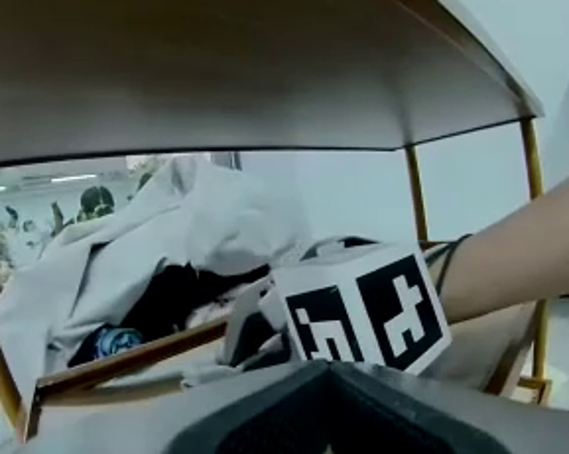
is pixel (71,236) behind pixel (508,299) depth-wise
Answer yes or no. Yes.
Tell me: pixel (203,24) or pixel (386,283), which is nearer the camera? pixel (203,24)
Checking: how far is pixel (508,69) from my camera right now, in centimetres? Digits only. 16.4
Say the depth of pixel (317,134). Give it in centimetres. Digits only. 34.2
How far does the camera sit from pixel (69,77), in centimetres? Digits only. 11.3
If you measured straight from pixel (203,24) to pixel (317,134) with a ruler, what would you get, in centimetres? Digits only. 25.7
